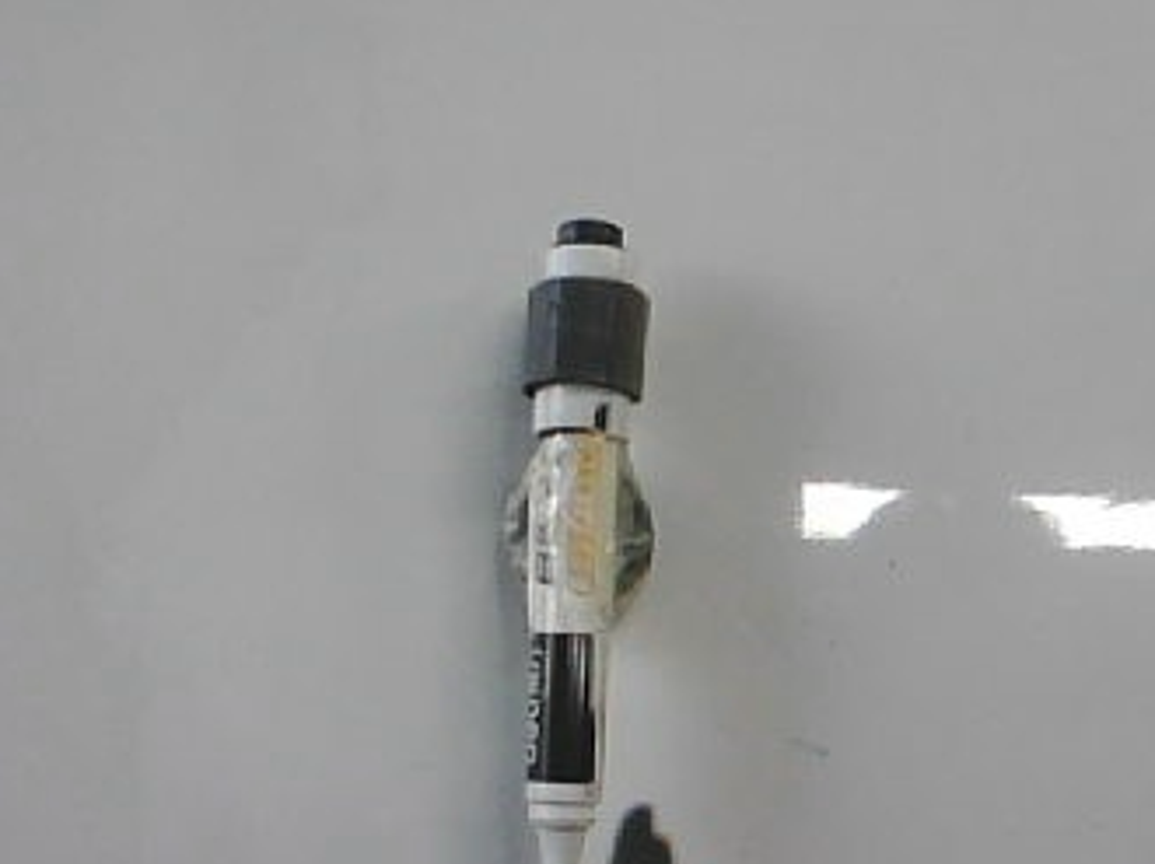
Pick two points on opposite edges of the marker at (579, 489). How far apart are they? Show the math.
Actual size: about 12.5 cm
Edges: (579, 222), (579, 862)
Size in the image = 862 - 222 = 640 px
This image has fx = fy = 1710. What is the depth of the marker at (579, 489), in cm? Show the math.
Depth = focal length * actual size / size in the image = 1710 * 12.5 / 640 = 33.4 cm
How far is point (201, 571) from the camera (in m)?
0.354
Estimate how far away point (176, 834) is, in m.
0.352
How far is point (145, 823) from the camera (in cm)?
35.3
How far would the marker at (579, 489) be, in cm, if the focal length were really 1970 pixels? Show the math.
Depth = focal length * actual size / size in the image = 1970 * 12.5 / 640 = 38.5 cm
